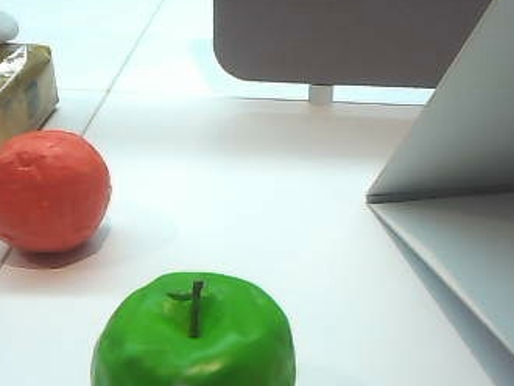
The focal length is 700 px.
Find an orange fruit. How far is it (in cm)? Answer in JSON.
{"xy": [45, 189], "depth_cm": 38.7}
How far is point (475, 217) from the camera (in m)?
0.477
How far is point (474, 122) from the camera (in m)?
0.409
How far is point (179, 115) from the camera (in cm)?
62.5
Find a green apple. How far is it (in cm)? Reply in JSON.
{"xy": [207, 333], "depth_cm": 27.0}
